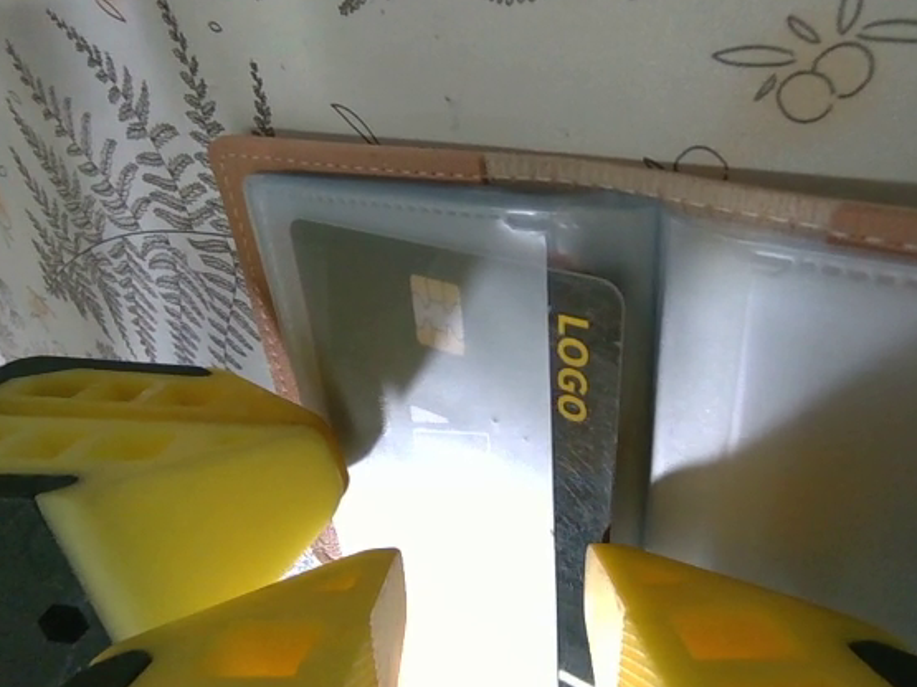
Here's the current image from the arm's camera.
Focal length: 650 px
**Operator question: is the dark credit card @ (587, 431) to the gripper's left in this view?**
Nope.

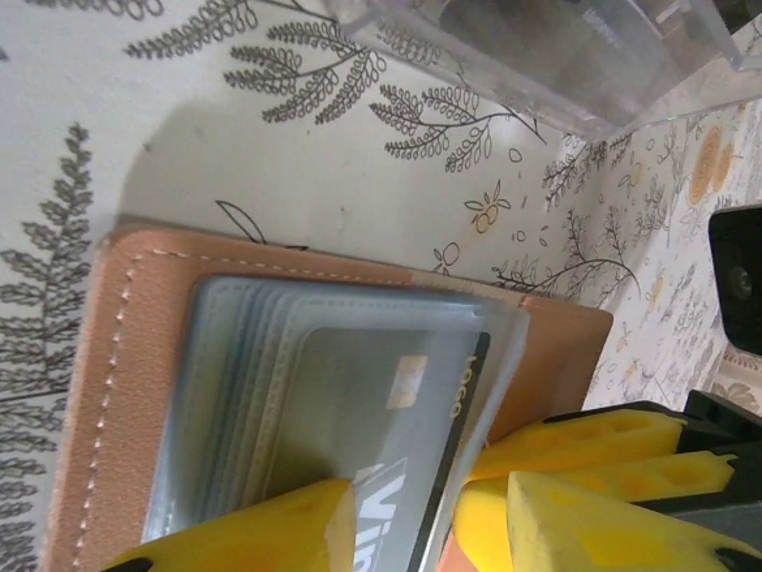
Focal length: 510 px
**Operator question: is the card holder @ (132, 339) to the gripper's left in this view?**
Yep.

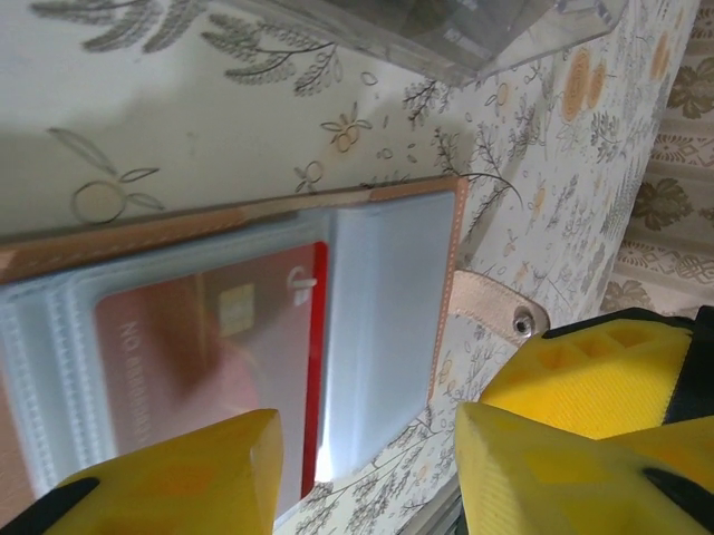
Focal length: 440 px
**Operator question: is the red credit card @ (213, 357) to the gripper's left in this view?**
Yep.

